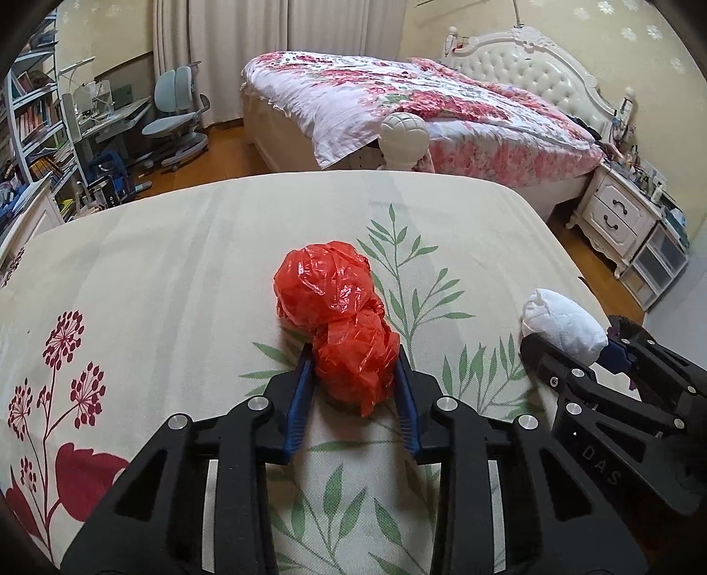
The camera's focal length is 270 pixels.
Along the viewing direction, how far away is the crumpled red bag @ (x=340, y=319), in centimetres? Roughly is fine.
Maybe 10 centimetres.
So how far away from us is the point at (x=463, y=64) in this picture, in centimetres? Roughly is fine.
Estimated at 185 centimetres.
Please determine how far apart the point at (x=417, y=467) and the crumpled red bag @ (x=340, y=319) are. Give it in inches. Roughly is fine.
Somewhere around 3 inches.
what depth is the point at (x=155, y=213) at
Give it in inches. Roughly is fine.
Its depth is about 8 inches.
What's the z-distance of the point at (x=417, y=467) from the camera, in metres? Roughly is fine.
I'd say 0.10 metres.
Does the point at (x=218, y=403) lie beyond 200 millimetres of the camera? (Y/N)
N
